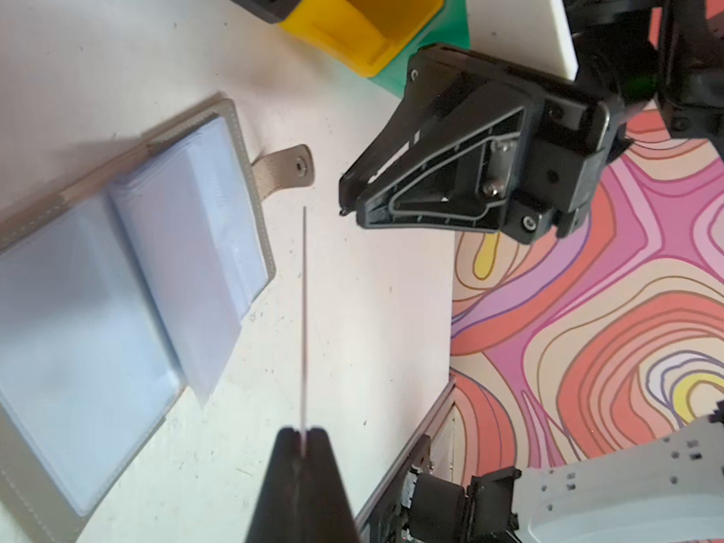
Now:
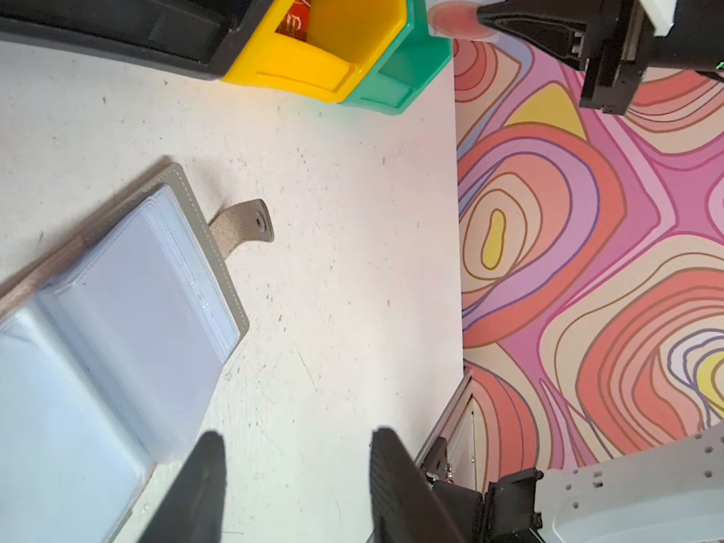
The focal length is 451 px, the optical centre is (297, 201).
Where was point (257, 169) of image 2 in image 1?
[292, 128]
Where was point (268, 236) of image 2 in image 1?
[308, 180]
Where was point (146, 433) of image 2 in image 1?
[182, 348]
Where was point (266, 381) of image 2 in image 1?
[282, 332]
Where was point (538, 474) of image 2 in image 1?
[517, 473]
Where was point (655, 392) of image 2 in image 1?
[632, 409]
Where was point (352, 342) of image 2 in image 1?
[357, 318]
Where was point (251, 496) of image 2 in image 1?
[261, 441]
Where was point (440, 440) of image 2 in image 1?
[424, 437]
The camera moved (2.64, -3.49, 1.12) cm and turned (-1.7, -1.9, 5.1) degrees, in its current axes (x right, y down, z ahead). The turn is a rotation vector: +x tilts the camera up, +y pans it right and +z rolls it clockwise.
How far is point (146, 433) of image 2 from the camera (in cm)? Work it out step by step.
Match in image 1: (182, 348)
Lens distortion: small, but non-square pixels can throw off triangulation
Depth ≈ 19.1 cm
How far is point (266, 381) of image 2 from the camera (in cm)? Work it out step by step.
Match in image 1: (282, 332)
Lens distortion: small, but non-square pixels can throw off triangulation
Depth ≈ 28.3 cm
